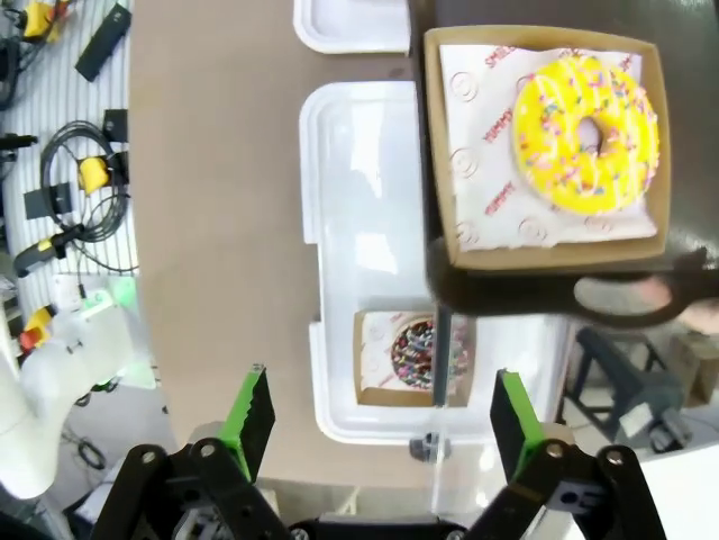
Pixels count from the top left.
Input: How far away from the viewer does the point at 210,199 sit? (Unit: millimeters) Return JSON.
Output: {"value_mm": 482}
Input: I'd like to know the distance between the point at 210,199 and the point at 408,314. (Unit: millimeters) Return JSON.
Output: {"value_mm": 282}
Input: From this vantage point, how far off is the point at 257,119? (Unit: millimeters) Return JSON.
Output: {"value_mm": 449}
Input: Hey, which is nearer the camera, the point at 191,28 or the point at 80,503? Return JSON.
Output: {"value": "point at 191,28"}
